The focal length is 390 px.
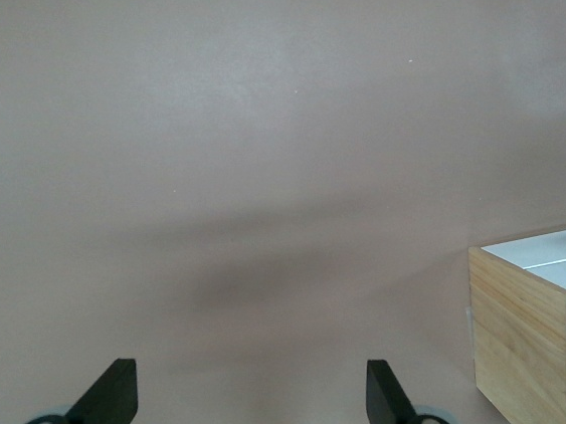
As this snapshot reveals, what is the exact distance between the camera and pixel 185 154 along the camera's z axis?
528mm

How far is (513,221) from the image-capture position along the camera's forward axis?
1.948 ft

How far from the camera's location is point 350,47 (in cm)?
52.1

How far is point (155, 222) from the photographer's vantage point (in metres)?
0.542

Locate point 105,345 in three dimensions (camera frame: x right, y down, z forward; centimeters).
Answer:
(-26.5, 19.8, 56.9)

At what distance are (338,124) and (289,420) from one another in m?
0.473

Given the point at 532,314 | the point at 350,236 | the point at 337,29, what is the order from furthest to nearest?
1. the point at 350,236
2. the point at 337,29
3. the point at 532,314

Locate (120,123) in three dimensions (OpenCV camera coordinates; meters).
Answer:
(-0.215, -0.117, 0.512)

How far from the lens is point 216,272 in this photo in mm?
564

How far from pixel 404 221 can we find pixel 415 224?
1.8cm

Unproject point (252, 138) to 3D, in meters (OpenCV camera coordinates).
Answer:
(-0.041, -0.100, 0.532)

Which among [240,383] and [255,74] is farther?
[240,383]

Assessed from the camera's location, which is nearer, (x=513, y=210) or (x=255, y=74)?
(x=255, y=74)

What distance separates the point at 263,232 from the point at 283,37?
263 millimetres

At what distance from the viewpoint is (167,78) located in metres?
0.507

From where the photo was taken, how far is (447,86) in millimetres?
544

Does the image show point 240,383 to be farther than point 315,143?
Yes

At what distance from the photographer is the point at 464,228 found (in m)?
0.588

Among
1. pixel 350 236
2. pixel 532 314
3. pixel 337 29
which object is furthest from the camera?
pixel 350 236

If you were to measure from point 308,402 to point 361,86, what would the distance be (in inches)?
19.27

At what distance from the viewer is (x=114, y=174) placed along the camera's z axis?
0.524 metres

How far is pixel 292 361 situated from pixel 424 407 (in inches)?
9.61

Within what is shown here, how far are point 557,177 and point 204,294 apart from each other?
0.557 m
